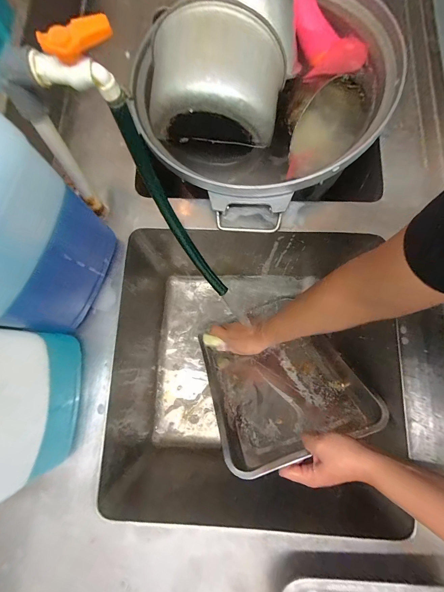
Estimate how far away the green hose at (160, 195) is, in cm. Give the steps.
Endpoints: (116, 105), (221, 297)
True size ≈ 34.8 cm
Size in the image = sqrt((221 - 116)^2 + (297 - 105)^2) = 219 px
Focal length ≈ 270 px
Depth = focal length * true size / size in the image = 270 * 34.8 / 219 = 42.9 cm
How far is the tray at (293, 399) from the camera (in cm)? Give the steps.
Endpoints: (214, 409), (388, 411)
True size ≈ 38.4 cm
Size in the image = sqrt((388 - 214)^2 + (411 - 409)^2) = 174 px
Depth = focal length * true size / size in the image = 270 * 38.4 / 174 = 59.6 cm
